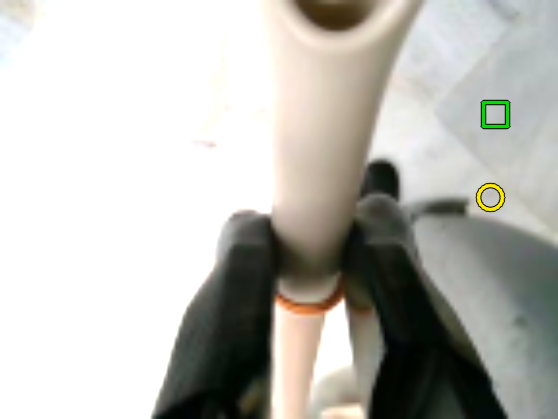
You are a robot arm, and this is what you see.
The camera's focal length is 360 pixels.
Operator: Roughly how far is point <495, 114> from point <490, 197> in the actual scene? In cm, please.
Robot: Approximately 13.2 centimeters
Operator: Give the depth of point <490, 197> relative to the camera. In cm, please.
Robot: Approximately 57.6 centimeters
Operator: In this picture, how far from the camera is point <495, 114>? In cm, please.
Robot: Approximately 55.7 centimeters
